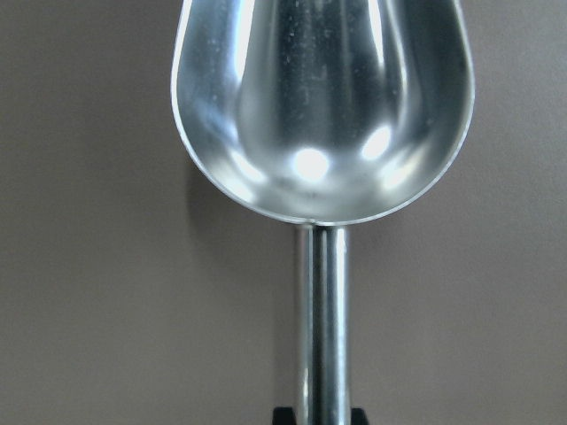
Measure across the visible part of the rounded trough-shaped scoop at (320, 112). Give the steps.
Physical size ≈ 10.9 cm
Endpoints: (174, 112), (470, 112)
Size in pixels = 470 − 174 = 296 px
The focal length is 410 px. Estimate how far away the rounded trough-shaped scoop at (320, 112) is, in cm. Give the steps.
Distance from the camera = focal length × physical size ÷ size in pixels = 410 × 10.9 ÷ 296 = 15.1 cm
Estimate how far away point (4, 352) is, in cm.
19.4
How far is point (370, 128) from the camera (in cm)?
16.5
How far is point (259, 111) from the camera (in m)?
0.163
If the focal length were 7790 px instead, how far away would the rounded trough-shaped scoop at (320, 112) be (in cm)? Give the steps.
Distance from the camera = focal length × physical size ÷ size in pixels = 7790 × 10.9 ÷ 296 = 286.9 cm
